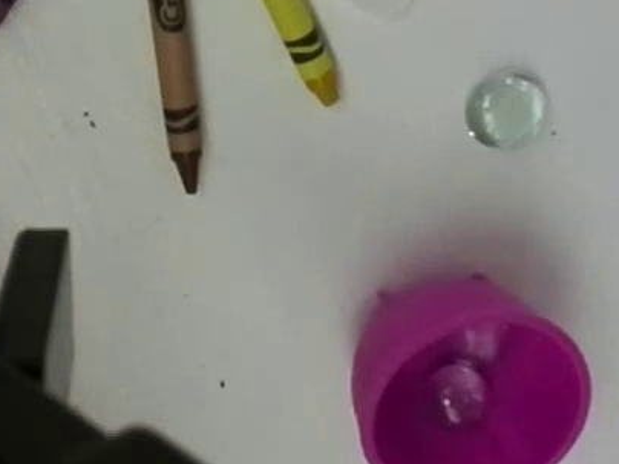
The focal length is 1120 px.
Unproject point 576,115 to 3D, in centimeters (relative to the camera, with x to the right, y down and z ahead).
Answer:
(6.6, -3.0, 29.1)

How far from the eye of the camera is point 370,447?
27.8 cm

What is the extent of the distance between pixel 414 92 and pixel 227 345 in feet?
0.270

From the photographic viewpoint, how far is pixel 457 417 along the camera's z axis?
0.302m

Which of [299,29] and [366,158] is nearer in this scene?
[299,29]

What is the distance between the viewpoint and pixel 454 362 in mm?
302

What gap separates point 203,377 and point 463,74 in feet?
0.341

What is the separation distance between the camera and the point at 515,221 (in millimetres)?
301

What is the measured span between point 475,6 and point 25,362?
0.584 ft

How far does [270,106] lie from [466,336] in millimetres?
79

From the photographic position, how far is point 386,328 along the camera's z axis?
283mm

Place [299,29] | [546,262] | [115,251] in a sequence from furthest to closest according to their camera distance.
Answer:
[546,262] → [115,251] → [299,29]

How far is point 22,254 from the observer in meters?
0.143

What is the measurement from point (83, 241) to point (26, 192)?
1.9 centimetres

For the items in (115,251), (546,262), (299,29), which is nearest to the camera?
(299,29)

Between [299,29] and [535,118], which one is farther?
[535,118]

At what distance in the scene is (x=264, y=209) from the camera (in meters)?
0.283

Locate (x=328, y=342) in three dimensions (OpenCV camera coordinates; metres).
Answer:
(0.004, 0.029, 0.305)

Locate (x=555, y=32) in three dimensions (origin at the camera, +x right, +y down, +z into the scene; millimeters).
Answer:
(59, -49, 279)

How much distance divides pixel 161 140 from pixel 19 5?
0.156 ft

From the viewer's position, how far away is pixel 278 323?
0.300m

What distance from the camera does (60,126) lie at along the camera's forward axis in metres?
0.262
